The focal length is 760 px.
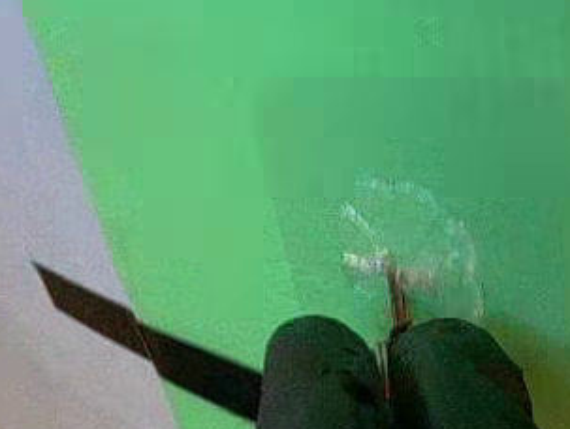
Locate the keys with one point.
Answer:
[399, 300]

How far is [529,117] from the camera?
0.081m

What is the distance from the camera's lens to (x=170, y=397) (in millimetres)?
202

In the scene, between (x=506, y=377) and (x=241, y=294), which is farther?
(x=241, y=294)

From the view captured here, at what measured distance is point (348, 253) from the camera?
0.377 ft

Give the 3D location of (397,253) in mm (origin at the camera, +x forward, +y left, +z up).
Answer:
(107, -16, -5)

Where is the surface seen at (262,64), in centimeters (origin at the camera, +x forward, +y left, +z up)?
(11.0, 0.3, 2.1)

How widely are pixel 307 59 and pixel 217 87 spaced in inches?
0.87

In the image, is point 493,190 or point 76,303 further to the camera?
point 76,303

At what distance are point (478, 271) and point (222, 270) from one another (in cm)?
6.1

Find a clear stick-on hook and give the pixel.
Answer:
[405,253]

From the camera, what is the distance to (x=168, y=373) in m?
0.196

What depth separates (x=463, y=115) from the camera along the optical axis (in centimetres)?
8.7

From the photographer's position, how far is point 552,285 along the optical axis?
0.088 metres

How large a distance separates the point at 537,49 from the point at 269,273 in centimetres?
6.8

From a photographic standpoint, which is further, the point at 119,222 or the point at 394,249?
the point at 119,222

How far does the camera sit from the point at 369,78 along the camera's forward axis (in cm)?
9.6

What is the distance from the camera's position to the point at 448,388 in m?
0.076

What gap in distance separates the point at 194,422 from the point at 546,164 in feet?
0.448
